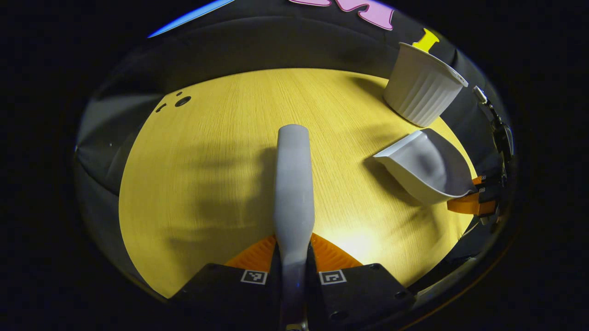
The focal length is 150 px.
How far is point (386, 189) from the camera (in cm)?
18.8
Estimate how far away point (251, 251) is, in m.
0.101
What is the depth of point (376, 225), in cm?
16.3
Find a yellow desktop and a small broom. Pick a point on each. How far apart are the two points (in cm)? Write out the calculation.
Yellow desktop: pixel (207, 151), depth ≈ 20.4 cm
Small broom: pixel (293, 184), depth ≈ 12.3 cm
Difference across the image ≈ 14.4 cm
Depth difference = 20.4 - 12.3 = 8.1 cm
Straight-line distance = sqrt(difference across the image^2 + depth difference^2) = sqrt(14.4^2 + 8.1^2) = 16.5 cm
